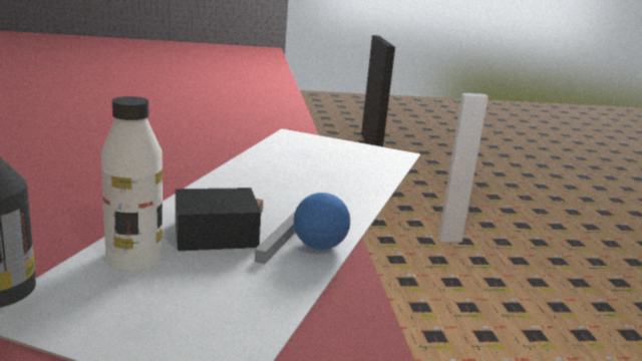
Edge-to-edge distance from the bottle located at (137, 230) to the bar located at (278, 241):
3 inches
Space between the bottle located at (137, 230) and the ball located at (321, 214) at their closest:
5 inches
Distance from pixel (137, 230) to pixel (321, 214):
7 inches
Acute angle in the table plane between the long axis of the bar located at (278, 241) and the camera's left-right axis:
70°
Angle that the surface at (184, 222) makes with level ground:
90°
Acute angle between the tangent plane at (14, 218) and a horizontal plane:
90°
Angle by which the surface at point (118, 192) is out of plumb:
0°
